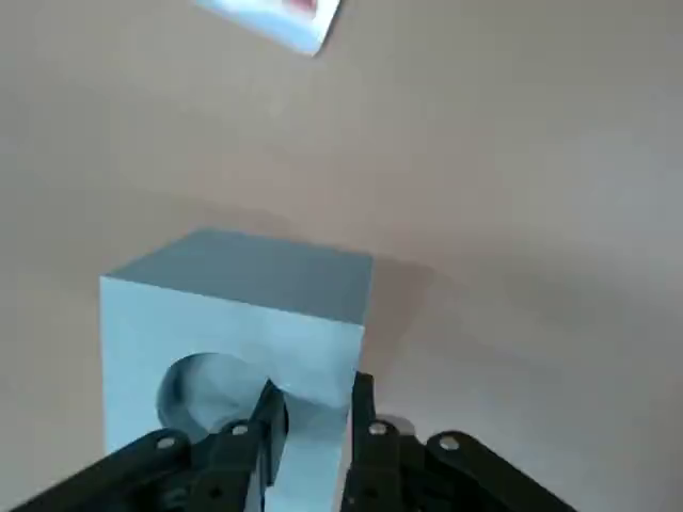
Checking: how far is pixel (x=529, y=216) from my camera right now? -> About 283 millimeters
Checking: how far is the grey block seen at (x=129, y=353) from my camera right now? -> About 144 millimeters
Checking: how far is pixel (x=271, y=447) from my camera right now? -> About 117 millimeters
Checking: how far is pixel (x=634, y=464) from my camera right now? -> About 316 millimeters
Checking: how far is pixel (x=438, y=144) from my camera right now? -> About 279 millimeters
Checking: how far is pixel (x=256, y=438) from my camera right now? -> About 105 millimeters
